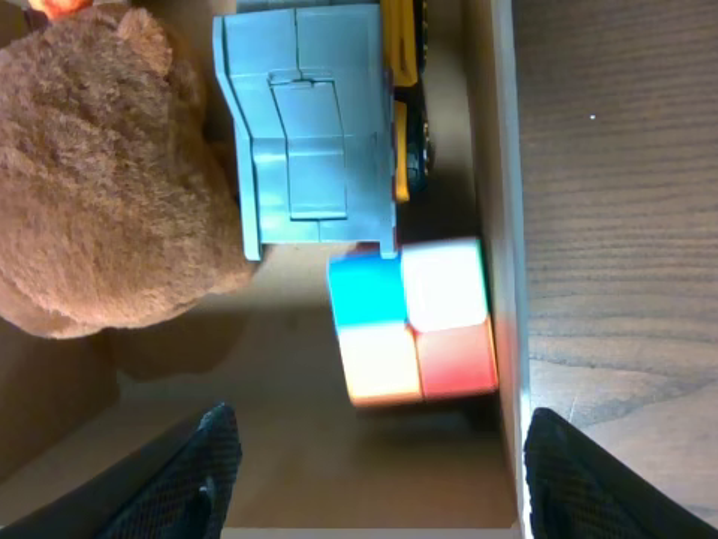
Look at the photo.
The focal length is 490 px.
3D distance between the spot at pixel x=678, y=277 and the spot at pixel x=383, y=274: 5.0 inches
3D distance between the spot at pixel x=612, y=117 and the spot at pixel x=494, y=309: 3.9 inches
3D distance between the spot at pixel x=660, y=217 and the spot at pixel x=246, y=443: 7.5 inches
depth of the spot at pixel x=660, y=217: 7.5 inches
